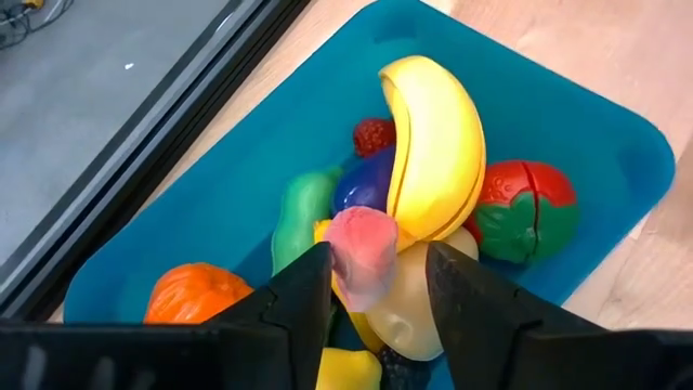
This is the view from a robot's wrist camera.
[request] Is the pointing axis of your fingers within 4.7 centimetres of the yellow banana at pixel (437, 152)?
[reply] yes
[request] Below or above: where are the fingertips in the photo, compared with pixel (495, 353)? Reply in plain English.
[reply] The fingertips appear above pixel (495, 353) in the photo.
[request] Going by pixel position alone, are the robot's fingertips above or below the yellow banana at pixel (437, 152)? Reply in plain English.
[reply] In the picture, the robot's fingertips are below the yellow banana at pixel (437, 152).
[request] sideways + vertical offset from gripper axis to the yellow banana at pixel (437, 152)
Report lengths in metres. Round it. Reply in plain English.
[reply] The in-plane displacement from the gripper axis to the yellow banana at pixel (437, 152) amounts to 0.02 metres to the right and 0.03 metres up.
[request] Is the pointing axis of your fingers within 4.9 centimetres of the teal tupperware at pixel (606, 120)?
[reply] no
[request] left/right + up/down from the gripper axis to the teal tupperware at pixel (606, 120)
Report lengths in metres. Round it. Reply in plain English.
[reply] The in-plane displacement from the gripper axis to the teal tupperware at pixel (606, 120) amounts to 0.07 metres to the right and 0.04 metres up.
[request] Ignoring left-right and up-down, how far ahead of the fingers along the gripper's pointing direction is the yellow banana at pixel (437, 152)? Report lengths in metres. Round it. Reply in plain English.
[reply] The yellow banana at pixel (437, 152) lies ahead of the gripper tips, along the gripper axis, by 0.03 metres.
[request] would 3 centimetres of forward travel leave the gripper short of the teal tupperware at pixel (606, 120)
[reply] no
